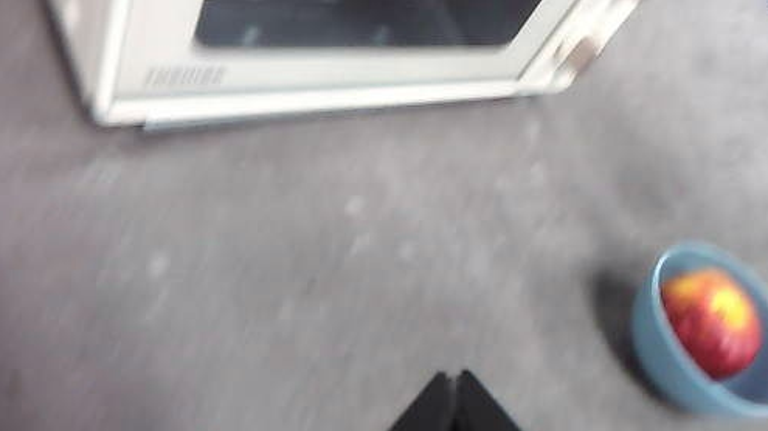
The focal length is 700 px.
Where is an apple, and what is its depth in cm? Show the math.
Position in the image: (711, 312)
Endpoints: (691, 272), (740, 370)
Span in pixels = sqrt((740 - 691)^2 + (370 - 272)^2) = 110 px
True span: about 6.9 cm
Distance from the camera = focal length * true span / span in pixels = 700 * 6.9 / 110 = 43.9 cm
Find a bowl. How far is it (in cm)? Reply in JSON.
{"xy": [762, 389], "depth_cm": 47.4}
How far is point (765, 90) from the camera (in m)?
0.848
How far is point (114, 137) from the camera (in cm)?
39.5
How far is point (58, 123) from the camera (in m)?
0.383
